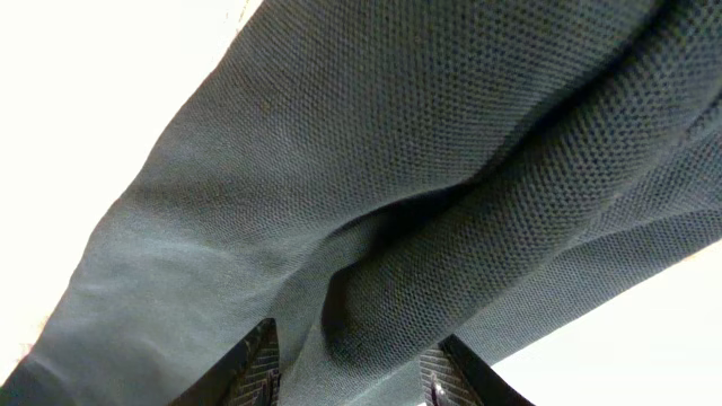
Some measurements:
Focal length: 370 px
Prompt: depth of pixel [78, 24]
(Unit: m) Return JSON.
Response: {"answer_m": 0.11}

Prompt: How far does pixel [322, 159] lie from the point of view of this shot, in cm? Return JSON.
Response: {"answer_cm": 7}

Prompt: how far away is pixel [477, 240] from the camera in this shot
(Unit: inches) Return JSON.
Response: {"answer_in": 3}

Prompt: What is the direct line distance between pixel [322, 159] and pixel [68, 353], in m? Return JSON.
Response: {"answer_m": 0.26}

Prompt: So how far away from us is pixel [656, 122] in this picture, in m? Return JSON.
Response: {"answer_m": 0.06}

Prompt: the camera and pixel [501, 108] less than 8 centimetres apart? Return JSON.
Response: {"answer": true}

